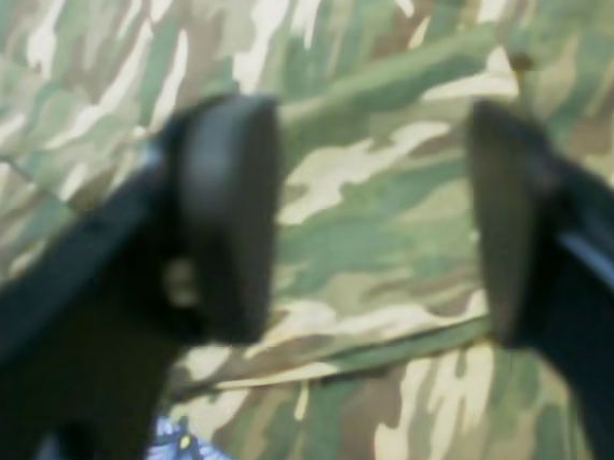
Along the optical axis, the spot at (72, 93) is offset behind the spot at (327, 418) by 62 millimetres.
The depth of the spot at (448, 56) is 247 millimetres.
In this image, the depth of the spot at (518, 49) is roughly 237 millimetres.
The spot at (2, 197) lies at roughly 319 millimetres from the camera.
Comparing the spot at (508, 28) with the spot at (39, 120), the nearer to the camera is the spot at (508, 28).
